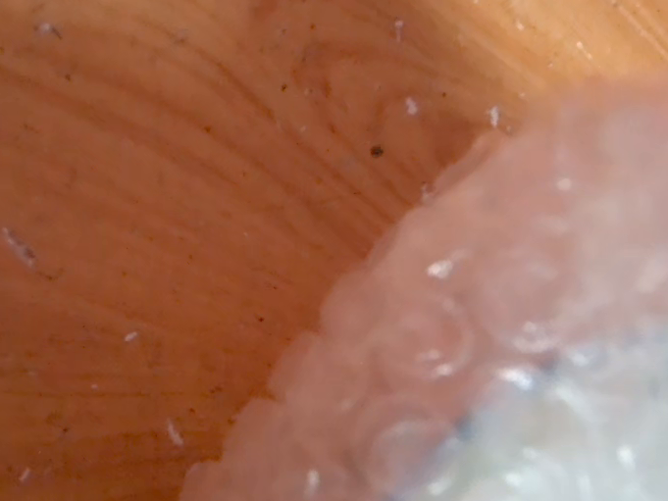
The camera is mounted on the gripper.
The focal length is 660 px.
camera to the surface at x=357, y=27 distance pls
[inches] approximately 5 in
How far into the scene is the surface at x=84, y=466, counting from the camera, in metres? approximately 0.10 m
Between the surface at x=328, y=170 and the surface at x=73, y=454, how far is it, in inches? approximately 3 in
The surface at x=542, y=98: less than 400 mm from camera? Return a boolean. true
